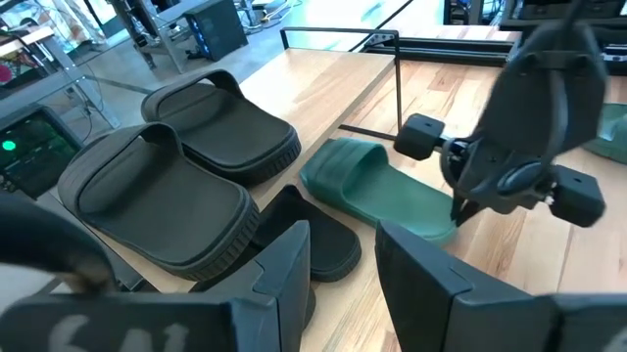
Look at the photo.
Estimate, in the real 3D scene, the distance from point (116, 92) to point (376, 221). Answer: 371.0 cm
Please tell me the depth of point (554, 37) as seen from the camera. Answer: 18.1 cm
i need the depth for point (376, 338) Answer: 32.5 cm
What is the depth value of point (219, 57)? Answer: 333.5 cm
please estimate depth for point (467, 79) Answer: 62.3 cm
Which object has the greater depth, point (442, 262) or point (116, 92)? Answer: Point (116, 92)
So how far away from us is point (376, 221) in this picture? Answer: 39.9 cm
